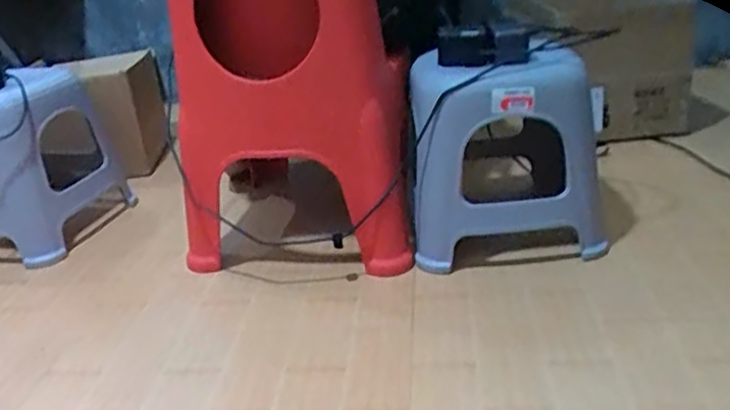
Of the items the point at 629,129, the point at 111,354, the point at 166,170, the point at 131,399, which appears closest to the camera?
the point at 131,399

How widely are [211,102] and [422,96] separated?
335 millimetres

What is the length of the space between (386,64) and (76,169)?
66.7cm

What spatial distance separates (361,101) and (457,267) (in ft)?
0.967

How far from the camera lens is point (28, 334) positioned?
38.68 inches

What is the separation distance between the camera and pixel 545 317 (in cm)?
91.6

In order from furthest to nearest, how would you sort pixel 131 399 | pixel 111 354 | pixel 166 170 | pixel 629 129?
pixel 166 170, pixel 629 129, pixel 111 354, pixel 131 399

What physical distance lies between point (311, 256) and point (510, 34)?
1.553 ft

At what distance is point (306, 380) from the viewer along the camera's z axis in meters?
0.836

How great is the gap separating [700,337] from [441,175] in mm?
415

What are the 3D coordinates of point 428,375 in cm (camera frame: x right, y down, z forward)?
(7.9, 21.3, 83.2)

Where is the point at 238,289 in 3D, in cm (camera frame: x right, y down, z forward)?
(-20.0, 13.2, 105.0)

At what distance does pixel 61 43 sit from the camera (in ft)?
6.502

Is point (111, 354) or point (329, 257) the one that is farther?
point (329, 257)

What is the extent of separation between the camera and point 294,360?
0.874m

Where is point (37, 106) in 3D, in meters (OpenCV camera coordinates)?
(-0.595, -0.179, 1.212)

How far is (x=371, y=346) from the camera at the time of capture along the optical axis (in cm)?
89.2

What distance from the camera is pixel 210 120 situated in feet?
3.347

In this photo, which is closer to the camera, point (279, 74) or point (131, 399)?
point (131, 399)

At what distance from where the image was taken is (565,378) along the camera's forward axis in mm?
781

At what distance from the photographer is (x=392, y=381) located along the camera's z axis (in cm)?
82.8

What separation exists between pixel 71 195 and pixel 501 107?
798mm

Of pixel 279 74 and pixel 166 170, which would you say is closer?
pixel 279 74
